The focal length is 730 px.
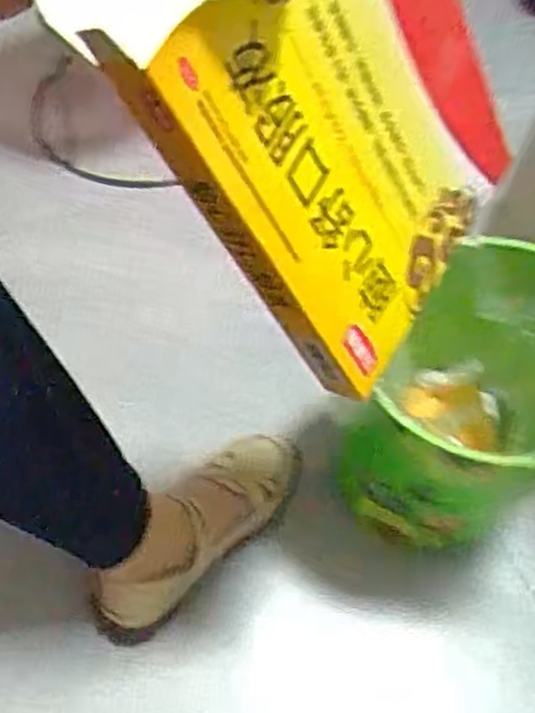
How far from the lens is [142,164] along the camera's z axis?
39.80 inches

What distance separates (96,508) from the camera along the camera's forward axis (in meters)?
0.554

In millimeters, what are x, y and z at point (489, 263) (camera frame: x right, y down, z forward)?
(180, -75, 675)

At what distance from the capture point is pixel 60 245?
92.3cm

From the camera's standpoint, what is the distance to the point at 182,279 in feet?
2.940

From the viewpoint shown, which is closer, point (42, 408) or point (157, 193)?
point (42, 408)

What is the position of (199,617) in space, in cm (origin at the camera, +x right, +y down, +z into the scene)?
(-6.3, 24.4, 66.5)

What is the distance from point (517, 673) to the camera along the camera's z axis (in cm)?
68.0

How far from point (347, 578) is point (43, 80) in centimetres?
82.3

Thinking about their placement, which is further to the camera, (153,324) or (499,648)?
(153,324)

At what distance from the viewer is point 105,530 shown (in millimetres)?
565

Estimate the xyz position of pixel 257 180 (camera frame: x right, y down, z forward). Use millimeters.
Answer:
(-6, -77, 342)

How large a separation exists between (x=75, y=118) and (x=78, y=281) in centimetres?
30.7

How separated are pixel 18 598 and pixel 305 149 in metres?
0.494

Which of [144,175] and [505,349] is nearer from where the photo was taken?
[505,349]

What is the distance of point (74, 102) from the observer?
1070mm

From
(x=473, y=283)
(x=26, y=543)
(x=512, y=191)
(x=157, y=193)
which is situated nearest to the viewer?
(x=26, y=543)

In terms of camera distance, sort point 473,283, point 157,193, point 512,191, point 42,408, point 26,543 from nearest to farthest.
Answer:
point 42,408
point 26,543
point 473,283
point 512,191
point 157,193

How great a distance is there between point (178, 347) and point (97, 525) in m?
0.390

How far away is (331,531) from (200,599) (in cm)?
14.0

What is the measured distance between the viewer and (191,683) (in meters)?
0.639

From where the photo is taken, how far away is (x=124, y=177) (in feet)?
3.296

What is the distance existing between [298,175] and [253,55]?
0.190 feet
